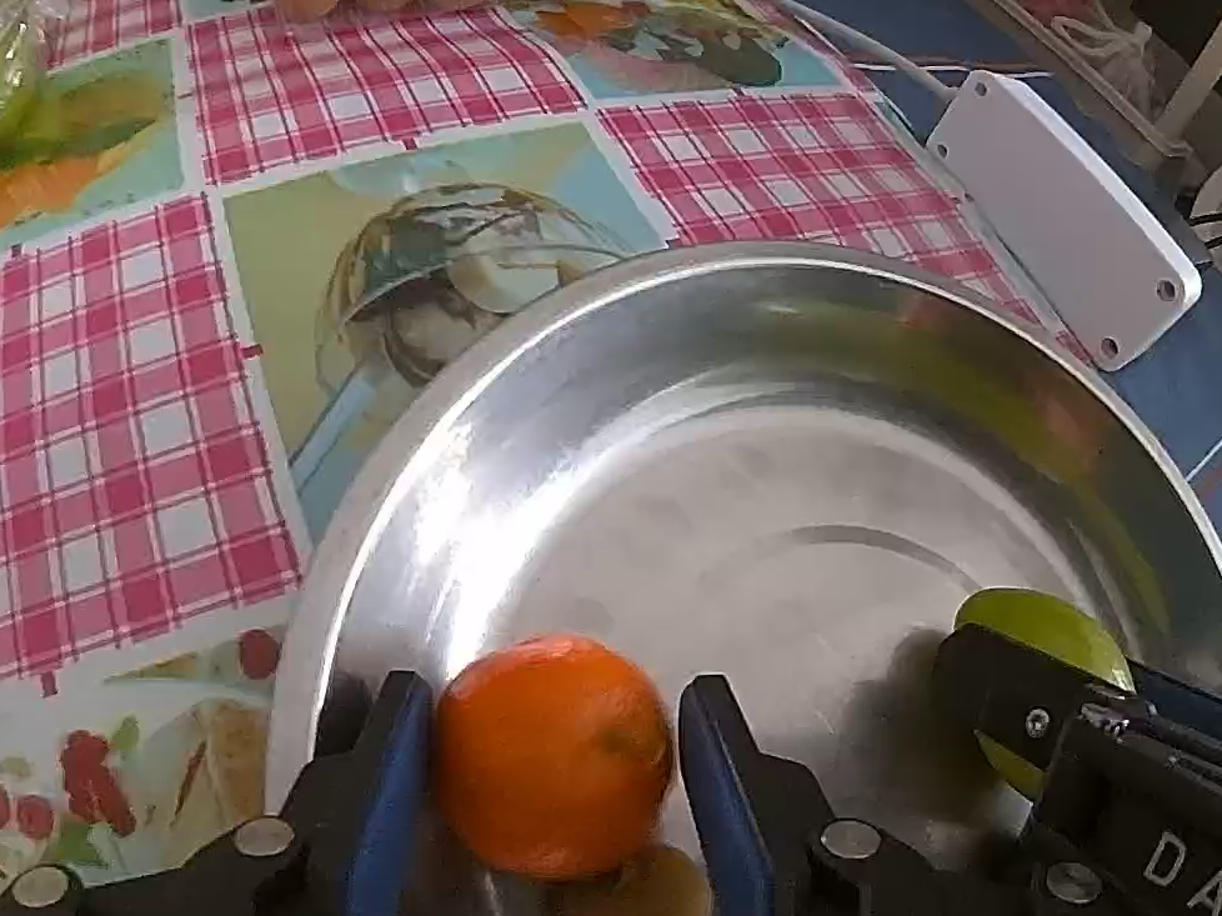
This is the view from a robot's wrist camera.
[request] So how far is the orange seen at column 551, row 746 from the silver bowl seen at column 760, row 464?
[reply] 3.9 inches.
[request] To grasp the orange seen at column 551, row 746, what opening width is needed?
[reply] 1.4 inches.
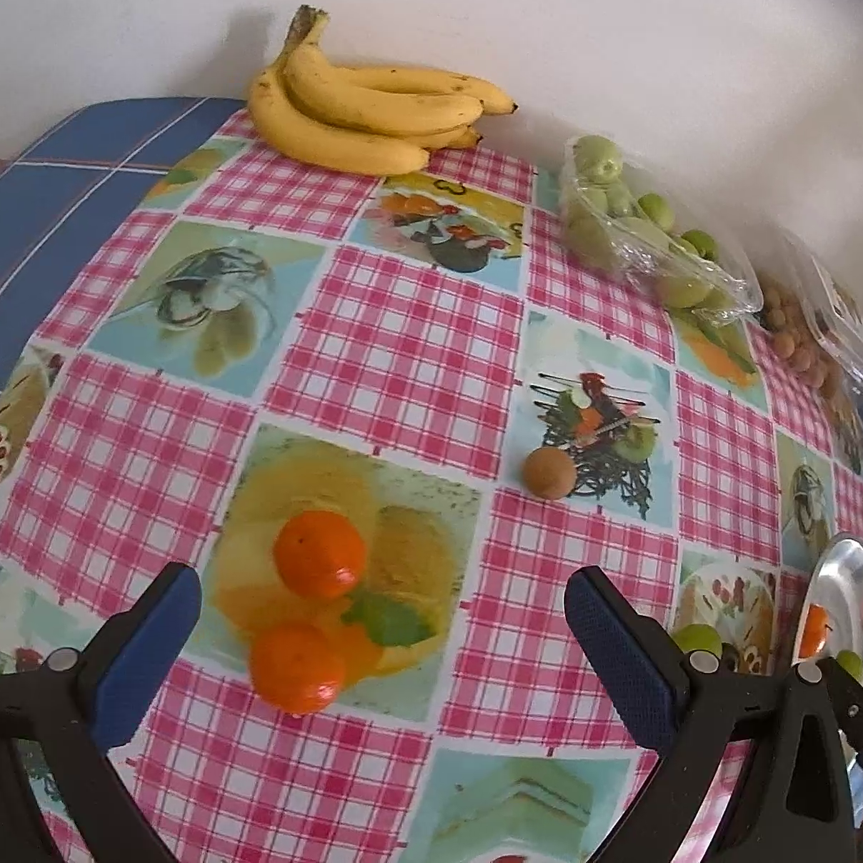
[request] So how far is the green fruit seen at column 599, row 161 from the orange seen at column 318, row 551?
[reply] 13.2 inches.
